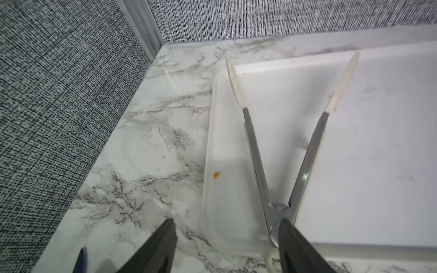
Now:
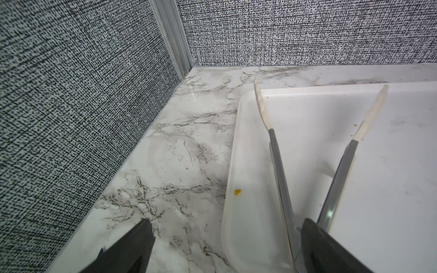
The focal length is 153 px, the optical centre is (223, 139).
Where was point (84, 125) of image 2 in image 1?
[41, 122]
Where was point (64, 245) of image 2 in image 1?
[44, 248]
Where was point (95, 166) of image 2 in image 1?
[65, 165]
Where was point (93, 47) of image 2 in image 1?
[31, 27]
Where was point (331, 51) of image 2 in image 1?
[307, 17]
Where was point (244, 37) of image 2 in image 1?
[215, 6]
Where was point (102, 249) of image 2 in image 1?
[82, 249]
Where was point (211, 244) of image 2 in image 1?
[192, 228]
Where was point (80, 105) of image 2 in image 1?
[31, 99]
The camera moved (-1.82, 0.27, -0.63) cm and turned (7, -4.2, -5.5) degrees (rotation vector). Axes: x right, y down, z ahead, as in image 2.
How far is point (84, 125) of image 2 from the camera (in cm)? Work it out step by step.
In image 1: (41, 122)
Lens distortion: small
With the camera's turn undone = (41, 122) rotated by (-7, 4.2, 5.5) degrees = (69, 126)
Parallax in x = 69 - 84 = -15 px
Pixels from centre = 69 - 223 = -154 px
Depth = (focal length * move right - pixels from centre * move ahead) / parallax = (153 * (-1.82) - (-154) * (-0.63)) / (-15) = (-278.46 - 97.02) / (-15) = -375.48 / (-15) = 25.0 cm
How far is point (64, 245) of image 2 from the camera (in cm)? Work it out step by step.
In image 1: (44, 248)
Lens distortion: small, but non-square pixels can throw off triangulation
Depth by eye: about 23.5 cm
